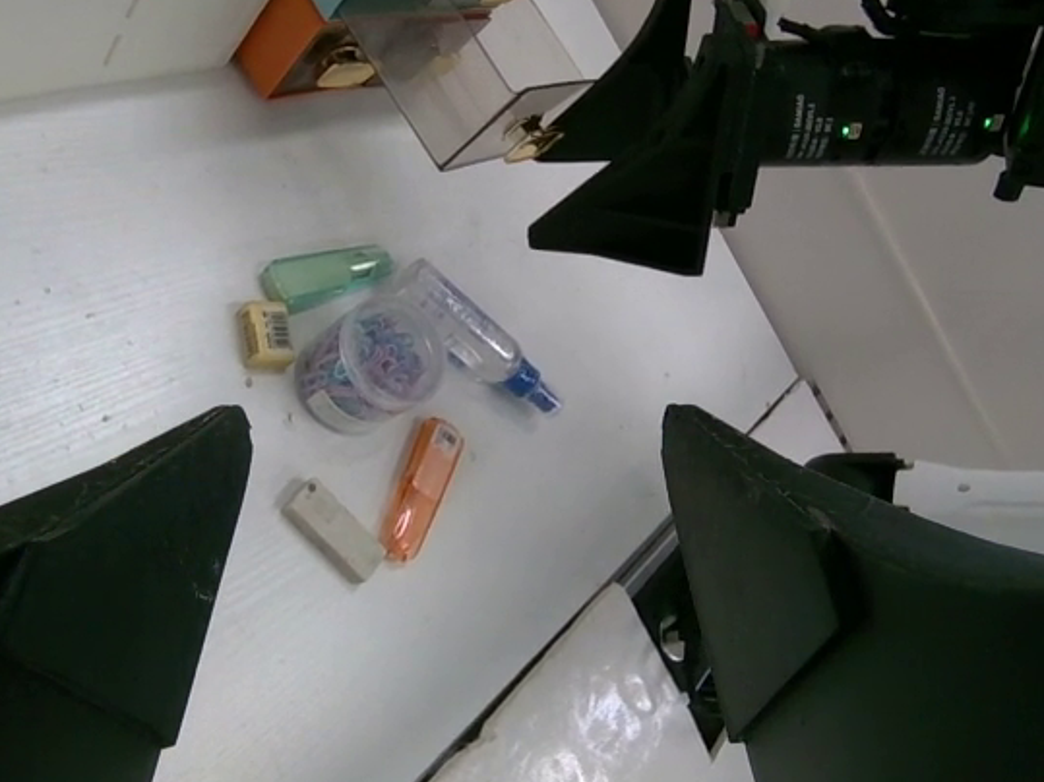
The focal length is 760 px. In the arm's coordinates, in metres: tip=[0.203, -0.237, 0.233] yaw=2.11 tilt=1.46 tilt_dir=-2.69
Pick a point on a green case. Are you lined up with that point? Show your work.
Green case: pixel (326, 273)
Spot straight below the gripper: (111, 605)
Gap right in the image ≈ 0.067 m
Gap up in the image ≈ 0.182 m
Image right, in the arm's axes = (cos(yaw), sin(yaw)) = (cos(2.11), sin(2.11)) = (-0.513, 0.858)
Image up, in the arm's axes = (-sin(yaw), cos(yaw)) = (-0.858, -0.513)
Move = gap right * image right + gap up * image up = 0.067 * (-0.513, 0.858) + 0.182 * (-0.858, -0.513) = (-0.191, -0.036) m
Goal = tip + move = (0.203, -0.237) + (-0.191, -0.036) = (0.012, -0.273) m
Length of the move = sqrt((-0.191)^2 + (-0.036)^2) = 0.194 m
Lined up (within 0.02 m)? 0.194 >= 0.02, so no
